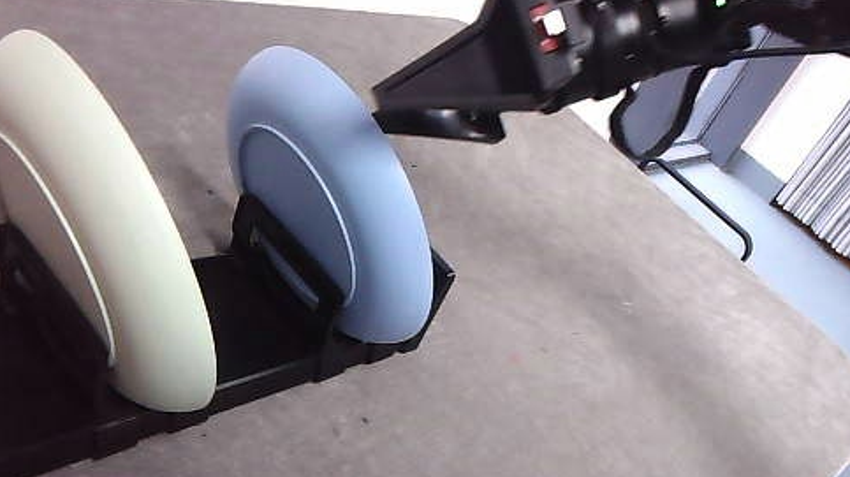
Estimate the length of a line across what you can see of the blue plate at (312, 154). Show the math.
Real size ≈ 18.4 cm
Edge pixels: (247, 66), (425, 322)
Size in the image = √((425 − 247)² + (322 − 66)²) = 312 px
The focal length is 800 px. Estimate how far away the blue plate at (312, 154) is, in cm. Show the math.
Distance = focal length × real size ÷ size in the image = 800 × 18.4 ÷ 312 = 47.2 cm
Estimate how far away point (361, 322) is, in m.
0.511
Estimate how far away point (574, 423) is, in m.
0.645
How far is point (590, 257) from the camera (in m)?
0.851
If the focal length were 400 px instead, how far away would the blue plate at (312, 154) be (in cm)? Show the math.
Distance = focal length × real size ÷ size in the image = 400 × 18.4 ÷ 312 = 23.6 cm
